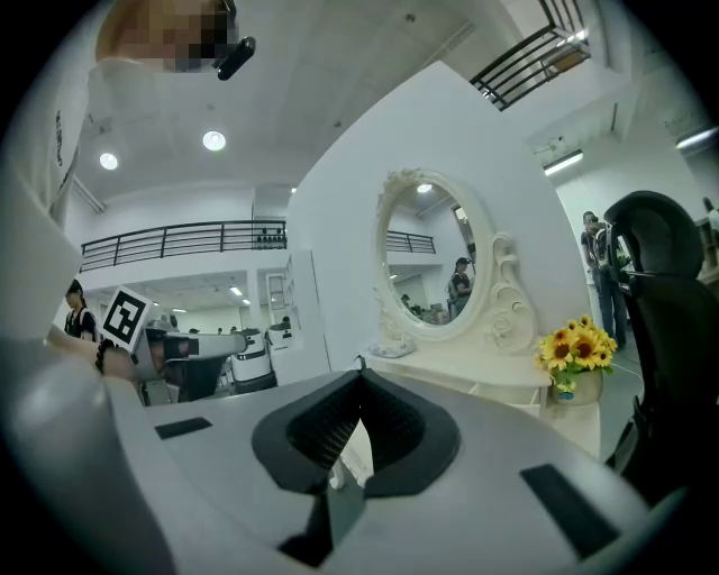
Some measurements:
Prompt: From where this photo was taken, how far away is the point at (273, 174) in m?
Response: 4.09

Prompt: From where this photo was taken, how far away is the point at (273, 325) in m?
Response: 2.85

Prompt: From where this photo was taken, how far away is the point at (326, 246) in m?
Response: 1.53

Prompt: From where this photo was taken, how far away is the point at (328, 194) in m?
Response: 1.41

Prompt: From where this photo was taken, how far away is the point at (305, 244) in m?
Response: 2.25

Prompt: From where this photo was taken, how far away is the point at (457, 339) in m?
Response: 0.50

